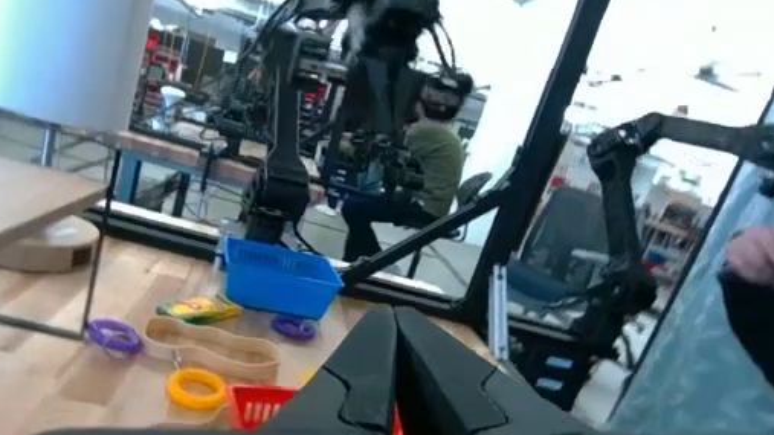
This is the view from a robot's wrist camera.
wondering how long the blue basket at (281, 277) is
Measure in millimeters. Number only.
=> 144
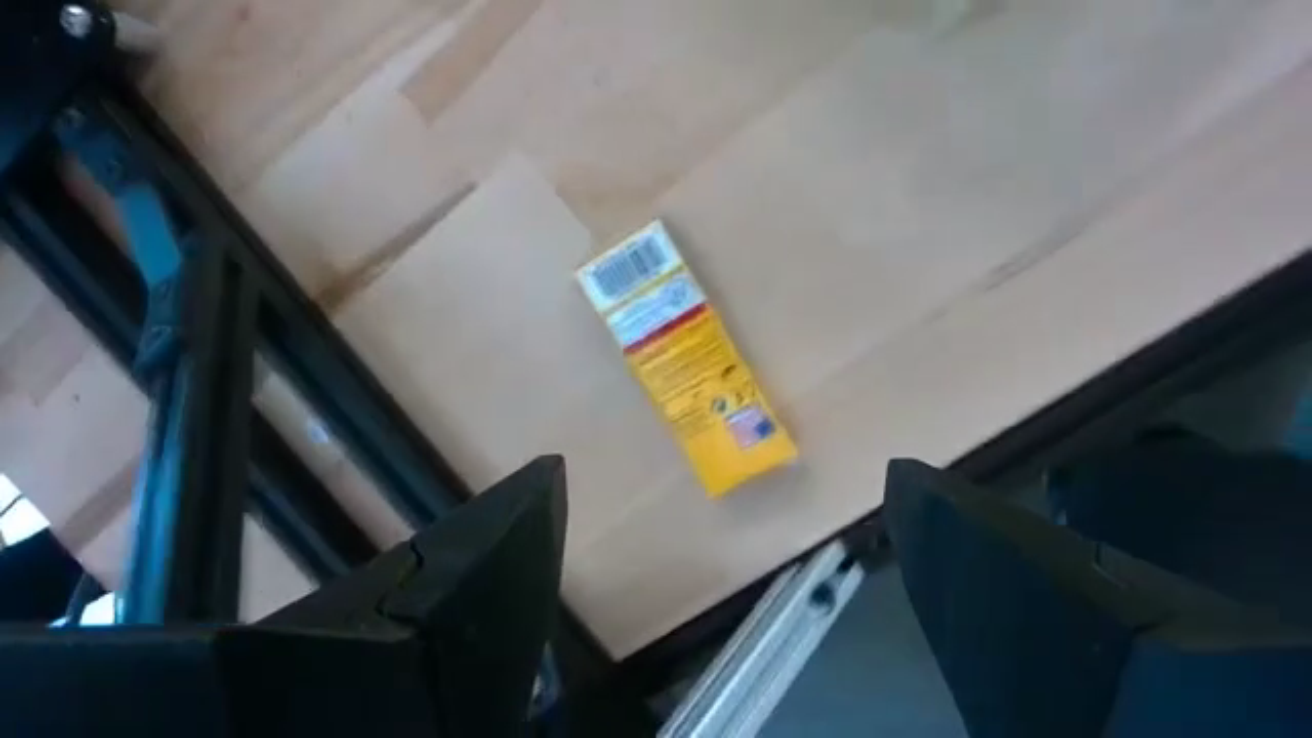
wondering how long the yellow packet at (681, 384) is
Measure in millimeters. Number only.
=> 95
